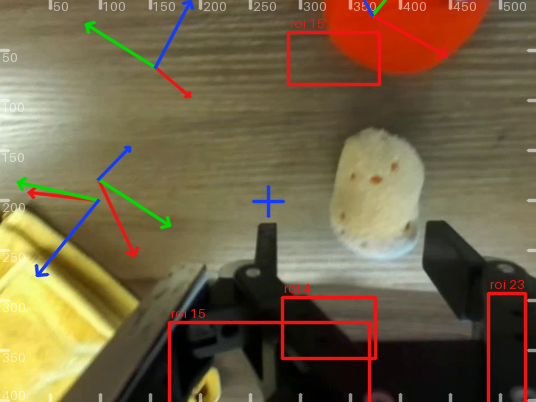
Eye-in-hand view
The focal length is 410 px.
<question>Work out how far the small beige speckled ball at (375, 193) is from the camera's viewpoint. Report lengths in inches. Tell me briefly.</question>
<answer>Maybe 6 in.</answer>
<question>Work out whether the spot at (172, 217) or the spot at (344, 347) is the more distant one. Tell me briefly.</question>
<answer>The spot at (172, 217), by depth.</answer>
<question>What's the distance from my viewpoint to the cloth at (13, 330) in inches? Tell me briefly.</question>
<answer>10 in, roughly.</answer>
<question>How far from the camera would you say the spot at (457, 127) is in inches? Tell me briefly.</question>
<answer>I'd say 7 in.</answer>
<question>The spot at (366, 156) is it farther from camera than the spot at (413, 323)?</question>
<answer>No.</answer>
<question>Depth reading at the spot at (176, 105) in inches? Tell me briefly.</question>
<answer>That's 8 in.</answer>
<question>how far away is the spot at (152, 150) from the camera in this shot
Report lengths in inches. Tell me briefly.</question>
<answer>Somewhere near 8 in.</answer>
